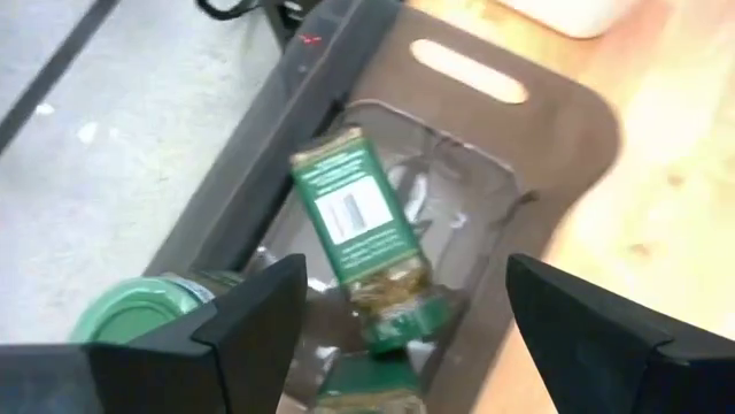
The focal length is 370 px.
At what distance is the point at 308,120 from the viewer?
20.3 centimetres

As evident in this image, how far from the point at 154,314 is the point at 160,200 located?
3.722 ft

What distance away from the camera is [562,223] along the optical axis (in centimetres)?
21.7

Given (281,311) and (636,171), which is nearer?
(281,311)

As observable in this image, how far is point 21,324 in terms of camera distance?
1045 millimetres

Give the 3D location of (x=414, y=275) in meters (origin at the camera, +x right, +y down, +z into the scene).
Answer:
(0.020, 0.029, 0.170)

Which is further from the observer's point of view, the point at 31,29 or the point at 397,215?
the point at 31,29

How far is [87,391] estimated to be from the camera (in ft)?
0.117

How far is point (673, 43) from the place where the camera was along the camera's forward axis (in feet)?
0.774

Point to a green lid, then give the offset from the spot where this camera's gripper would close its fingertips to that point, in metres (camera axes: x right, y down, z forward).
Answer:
(132, 316), offset (-0.078, 0.011, -0.004)

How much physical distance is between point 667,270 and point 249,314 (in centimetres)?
23.9

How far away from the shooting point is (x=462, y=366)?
8.02 inches

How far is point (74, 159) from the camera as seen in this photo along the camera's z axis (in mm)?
1129

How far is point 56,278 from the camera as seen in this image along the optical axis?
106.3 centimetres

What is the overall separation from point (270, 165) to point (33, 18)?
1.602 metres

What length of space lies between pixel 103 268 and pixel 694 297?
128.5cm

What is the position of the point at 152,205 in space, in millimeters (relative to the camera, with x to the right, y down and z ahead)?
(-644, -17, 1090)

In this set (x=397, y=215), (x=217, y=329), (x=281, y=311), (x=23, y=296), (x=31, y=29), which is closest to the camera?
(x=217, y=329)
